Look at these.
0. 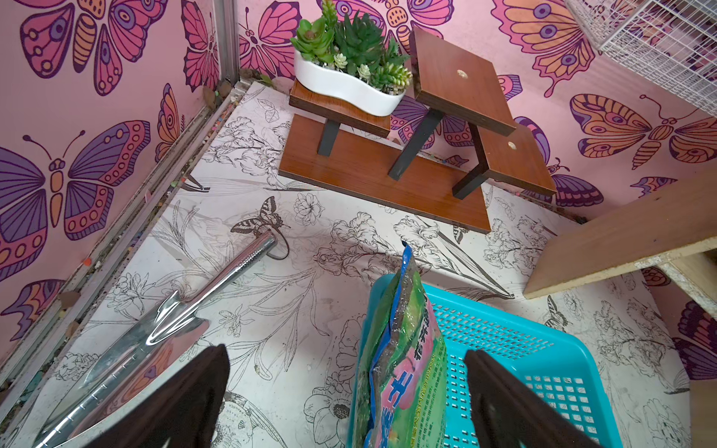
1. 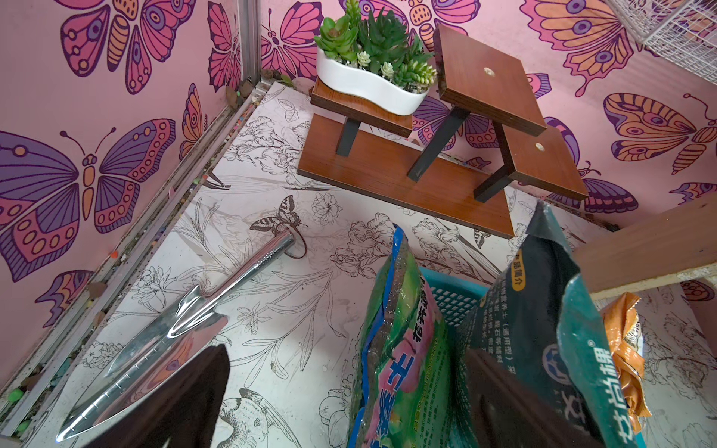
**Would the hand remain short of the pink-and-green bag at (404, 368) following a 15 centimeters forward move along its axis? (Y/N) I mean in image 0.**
N

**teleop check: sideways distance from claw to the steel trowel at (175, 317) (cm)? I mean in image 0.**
Around 21.0 centimeters to the left.

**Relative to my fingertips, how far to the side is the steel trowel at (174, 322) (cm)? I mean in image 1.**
That's 20.3 centimeters to the left.

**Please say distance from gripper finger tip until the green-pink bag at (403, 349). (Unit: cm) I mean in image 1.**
About 12.0 centimeters straight-line.

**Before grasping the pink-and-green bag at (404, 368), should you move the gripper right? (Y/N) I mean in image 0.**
Y

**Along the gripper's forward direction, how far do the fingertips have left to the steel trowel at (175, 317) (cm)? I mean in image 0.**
Approx. 16.1 centimeters.

